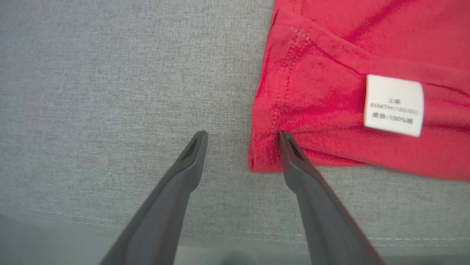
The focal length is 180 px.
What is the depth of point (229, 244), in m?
0.12
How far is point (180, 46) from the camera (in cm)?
11.7
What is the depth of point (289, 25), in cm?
10.3
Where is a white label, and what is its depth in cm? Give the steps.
Position in the image: (393, 105)
Endpoints: (365, 101), (423, 110)
Span in pixels = √((423 - 365)² + (110 - 101)²) = 59 px
Actual span ≈ 3.0 cm
Distance = focal length × actual span / span in pixels = 180 × 3.0 / 59 = 9.2 cm
